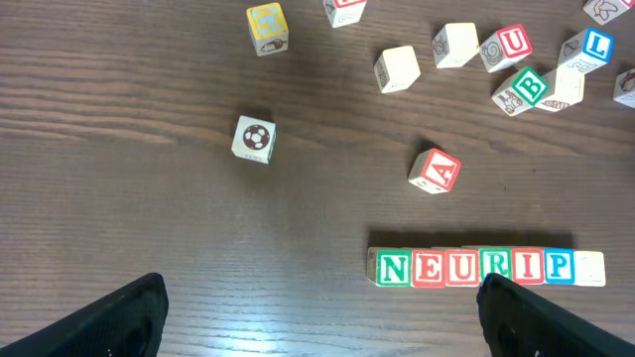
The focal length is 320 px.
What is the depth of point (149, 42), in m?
0.296
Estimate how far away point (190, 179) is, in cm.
28.3
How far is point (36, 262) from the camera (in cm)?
26.0
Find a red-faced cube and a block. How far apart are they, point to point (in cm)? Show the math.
Red-faced cube: pixel (438, 167), depth ≈ 27.9 cm
Block: pixel (265, 16), depth ≈ 27.8 cm
Difference across the image ≈ 19.9 cm
Depth difference = 27.9 - 27.8 = 0.1 cm
Straight-line distance = √(difference across the image² + depth difference²) = √(19.9² + 0.1²) = 19.9 cm
